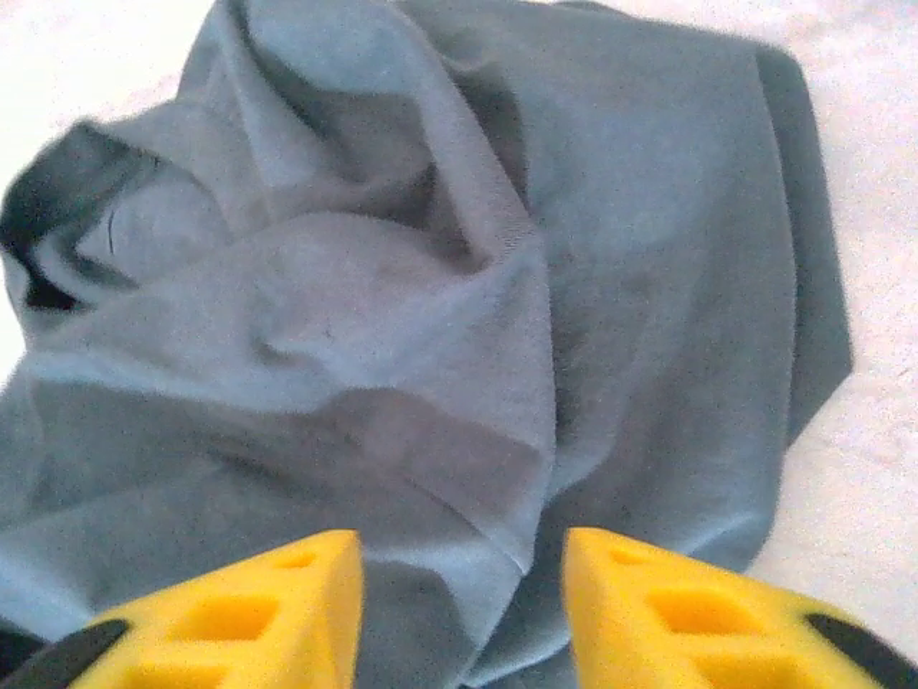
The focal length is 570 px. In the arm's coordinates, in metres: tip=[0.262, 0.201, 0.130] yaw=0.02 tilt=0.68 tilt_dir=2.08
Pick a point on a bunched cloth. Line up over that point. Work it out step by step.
Bunched cloth: at (432, 259)
Spot straight below the gripper: (562, 493)
Offset right in the picture ≈ -0.028 m
Offset up in the picture ≈ 0.069 m
Picture right, in the arm's axes = (cos(yaw), sin(yaw)) = (cos(0.02), sin(0.02)) = (1.000, 0.020)
Picture up, in the arm's axes = (-sin(yaw), cos(yaw)) = (-0.020, 1.000)
Move = offset right · picture right + offset up · picture up = -0.028 · (1.000, 0.020) + 0.069 · (-0.020, 1.000) = (-0.029, 0.068) m
New position = tip + move = (0.262, 0.201) + (-0.029, 0.068) = (0.233, 0.269) m
Distance to move = √((-0.029)² + 0.068²) = 0.074 m
Lined up before moving (within 0.02 m)? 0.074 ≥ 0.02, so no
